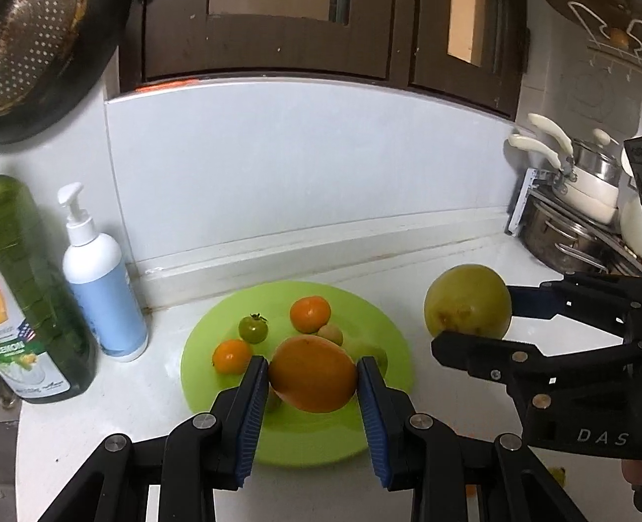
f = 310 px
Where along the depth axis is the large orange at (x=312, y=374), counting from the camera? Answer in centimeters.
10.5 cm
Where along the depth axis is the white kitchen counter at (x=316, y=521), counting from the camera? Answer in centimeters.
16.2 cm
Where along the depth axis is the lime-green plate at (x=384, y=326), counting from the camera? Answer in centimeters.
32.0 cm
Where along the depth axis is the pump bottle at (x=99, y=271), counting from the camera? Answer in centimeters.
20.7 cm
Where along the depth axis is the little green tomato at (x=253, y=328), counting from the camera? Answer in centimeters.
29.2 cm
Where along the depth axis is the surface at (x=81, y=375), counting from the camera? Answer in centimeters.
21.7 cm
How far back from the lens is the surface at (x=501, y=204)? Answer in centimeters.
59.3 cm
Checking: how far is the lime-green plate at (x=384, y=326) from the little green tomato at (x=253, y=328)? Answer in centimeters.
13.9 cm
